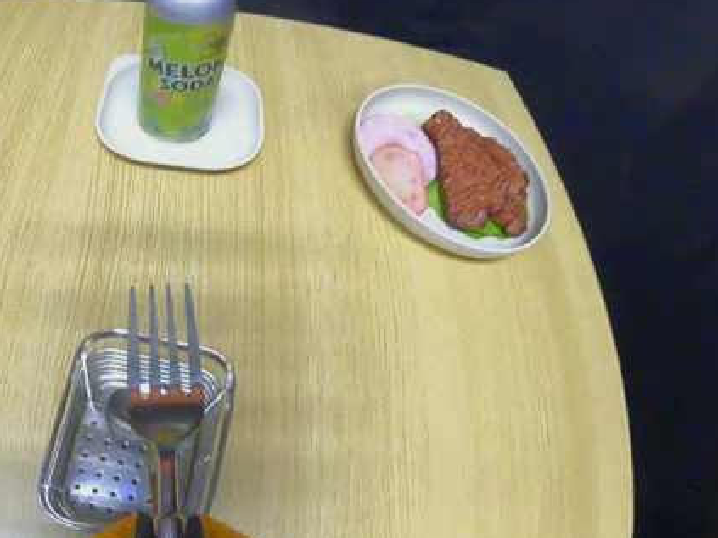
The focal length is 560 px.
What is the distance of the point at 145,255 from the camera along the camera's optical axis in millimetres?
363

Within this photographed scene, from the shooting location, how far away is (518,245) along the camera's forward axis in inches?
18.58

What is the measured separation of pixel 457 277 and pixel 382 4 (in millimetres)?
419

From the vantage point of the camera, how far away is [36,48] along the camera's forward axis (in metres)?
0.44

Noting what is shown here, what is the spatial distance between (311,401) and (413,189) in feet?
0.74

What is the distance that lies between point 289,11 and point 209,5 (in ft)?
1.22

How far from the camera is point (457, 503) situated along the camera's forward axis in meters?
0.35

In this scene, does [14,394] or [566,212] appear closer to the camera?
[14,394]

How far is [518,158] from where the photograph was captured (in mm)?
528

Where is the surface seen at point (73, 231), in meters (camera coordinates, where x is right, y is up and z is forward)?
(-0.197, 0.032, 0.353)

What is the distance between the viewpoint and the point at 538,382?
0.43 m

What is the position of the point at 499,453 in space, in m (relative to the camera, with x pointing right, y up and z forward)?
(0.113, -0.149, 0.384)

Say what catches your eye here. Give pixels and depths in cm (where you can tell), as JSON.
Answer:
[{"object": "wire cutlery holder", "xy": [92, 455]}, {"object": "desk", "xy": [396, 375], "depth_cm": 38.6}, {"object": "fork", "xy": [165, 409]}, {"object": "soda bottle", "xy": [187, 36], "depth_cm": 31.4}]

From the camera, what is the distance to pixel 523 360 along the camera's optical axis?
435 millimetres

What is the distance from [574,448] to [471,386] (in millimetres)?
118

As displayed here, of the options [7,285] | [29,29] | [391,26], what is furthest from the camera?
[391,26]

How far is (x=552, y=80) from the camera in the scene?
74.4 centimetres
